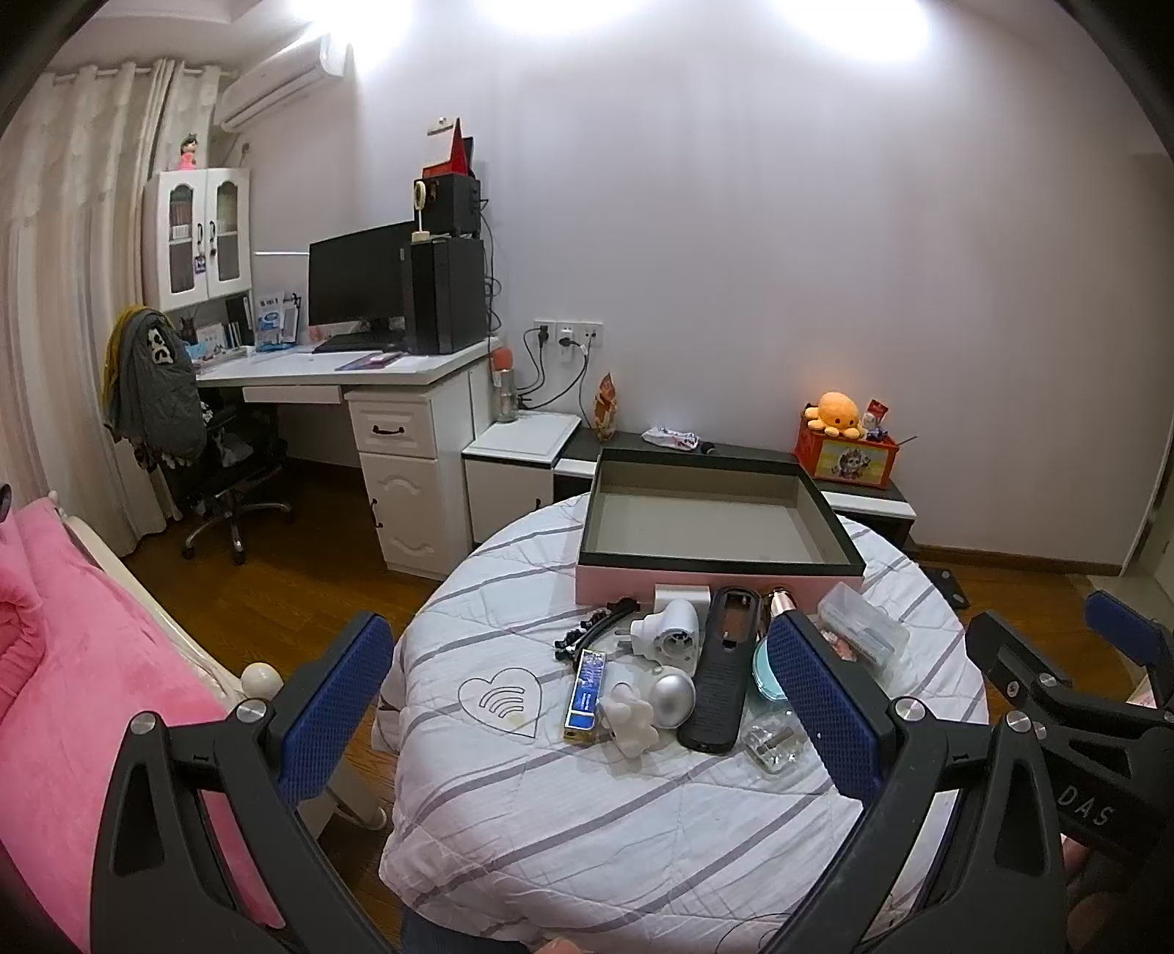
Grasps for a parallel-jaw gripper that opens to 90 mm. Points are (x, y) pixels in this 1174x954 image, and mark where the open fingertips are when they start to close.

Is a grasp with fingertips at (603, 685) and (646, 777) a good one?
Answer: Yes

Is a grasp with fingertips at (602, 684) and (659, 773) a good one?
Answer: Yes

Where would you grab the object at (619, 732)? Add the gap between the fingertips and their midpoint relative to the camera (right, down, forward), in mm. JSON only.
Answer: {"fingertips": [[597, 691], [658, 768]], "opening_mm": 77, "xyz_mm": [34, 169, 277]}

